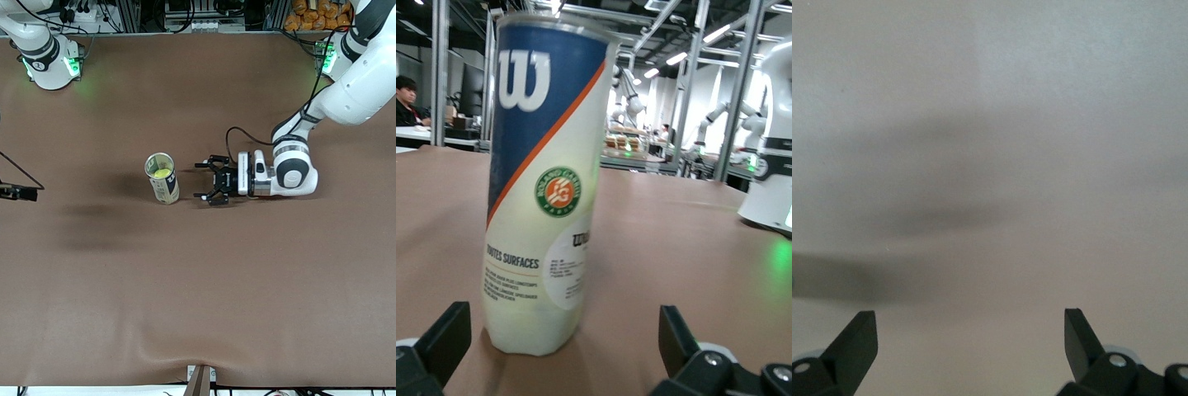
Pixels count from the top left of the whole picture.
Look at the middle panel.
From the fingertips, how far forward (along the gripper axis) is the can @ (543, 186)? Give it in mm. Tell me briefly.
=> Along the tool axis, the can @ (543, 186) sits beyond the tool tip by 26 mm.
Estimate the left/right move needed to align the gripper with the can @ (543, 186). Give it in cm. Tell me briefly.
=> Measured sideways from the fingers, the position of the can @ (543, 186) is 1.4 cm left.
